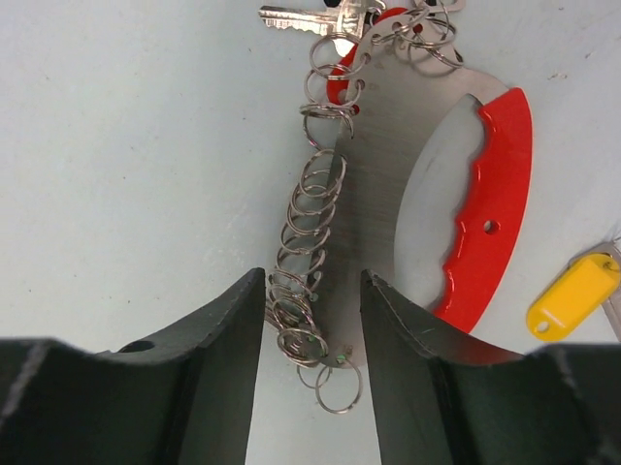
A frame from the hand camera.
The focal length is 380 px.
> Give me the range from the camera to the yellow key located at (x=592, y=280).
16.9 centimeters.
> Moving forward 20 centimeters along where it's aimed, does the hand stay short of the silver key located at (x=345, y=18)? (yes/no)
No.
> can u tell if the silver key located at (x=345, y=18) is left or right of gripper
Right.
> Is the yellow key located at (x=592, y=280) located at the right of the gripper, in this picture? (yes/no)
Yes.
